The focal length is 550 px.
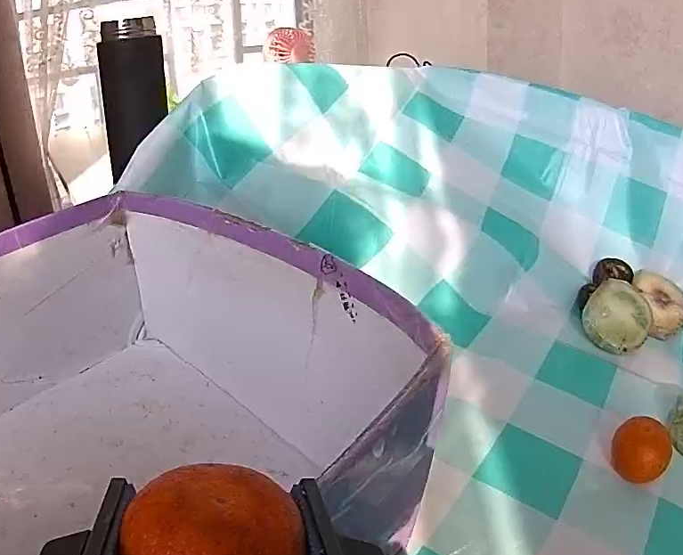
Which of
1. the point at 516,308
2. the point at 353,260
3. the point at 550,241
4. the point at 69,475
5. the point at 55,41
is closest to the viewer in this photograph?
the point at 69,475

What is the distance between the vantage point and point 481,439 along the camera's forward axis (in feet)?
1.05

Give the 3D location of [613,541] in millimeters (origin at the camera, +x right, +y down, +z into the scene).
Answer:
(159, 134, 253)

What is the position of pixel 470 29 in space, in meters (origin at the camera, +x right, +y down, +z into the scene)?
(0.254, -0.451, 0.916)

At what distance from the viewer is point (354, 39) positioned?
1183 mm

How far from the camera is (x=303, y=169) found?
1.383 feet

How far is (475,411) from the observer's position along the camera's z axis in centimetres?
34.4

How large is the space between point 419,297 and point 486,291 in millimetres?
60

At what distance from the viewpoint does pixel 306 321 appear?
0.28m

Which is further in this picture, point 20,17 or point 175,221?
point 20,17

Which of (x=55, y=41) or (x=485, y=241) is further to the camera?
(x=55, y=41)

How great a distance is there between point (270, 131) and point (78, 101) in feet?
2.89

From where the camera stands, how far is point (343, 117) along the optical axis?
18.02 inches

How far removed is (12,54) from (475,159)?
644 mm

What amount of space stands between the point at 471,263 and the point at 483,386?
116 mm

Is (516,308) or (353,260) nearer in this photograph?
(353,260)

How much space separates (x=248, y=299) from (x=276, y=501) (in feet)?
0.70

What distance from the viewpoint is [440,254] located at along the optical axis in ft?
1.43

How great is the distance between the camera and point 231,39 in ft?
4.23

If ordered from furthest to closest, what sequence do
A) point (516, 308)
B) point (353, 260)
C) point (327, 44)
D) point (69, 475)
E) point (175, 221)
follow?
point (327, 44), point (516, 308), point (353, 260), point (175, 221), point (69, 475)

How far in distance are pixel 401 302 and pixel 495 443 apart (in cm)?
14.8

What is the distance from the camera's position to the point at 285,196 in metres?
0.40

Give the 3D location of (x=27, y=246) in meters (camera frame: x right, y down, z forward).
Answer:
(-0.189, -0.024, 0.296)
